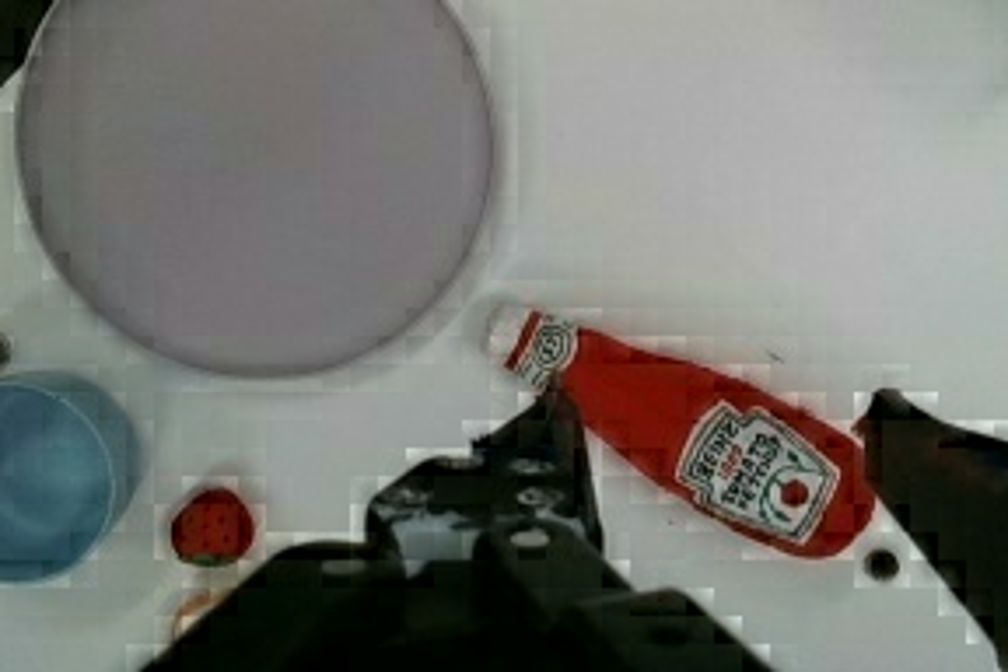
Query: In this image, is the ketchup narrower than 3.6 centimeters? Answer yes or no.
Result: no
Query: please estimate depth for the ketchup
Result: 54.5 centimeters
Query: Estimate the actual length of the ketchup.
Result: 21.2 centimeters
